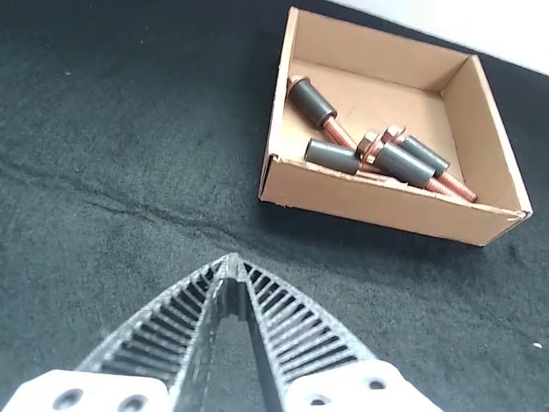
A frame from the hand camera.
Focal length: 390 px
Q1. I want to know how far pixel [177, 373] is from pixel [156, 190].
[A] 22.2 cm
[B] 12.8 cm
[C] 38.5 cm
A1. [A]

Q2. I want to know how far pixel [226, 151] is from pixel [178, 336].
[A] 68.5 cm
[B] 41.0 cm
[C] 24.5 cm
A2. [C]

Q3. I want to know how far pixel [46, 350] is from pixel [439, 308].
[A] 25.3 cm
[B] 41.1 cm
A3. [A]

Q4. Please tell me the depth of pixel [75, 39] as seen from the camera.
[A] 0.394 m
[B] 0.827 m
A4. [A]

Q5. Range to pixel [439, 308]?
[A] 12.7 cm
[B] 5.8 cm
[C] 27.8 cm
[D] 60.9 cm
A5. [C]

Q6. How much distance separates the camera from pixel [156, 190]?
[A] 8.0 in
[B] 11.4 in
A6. [B]

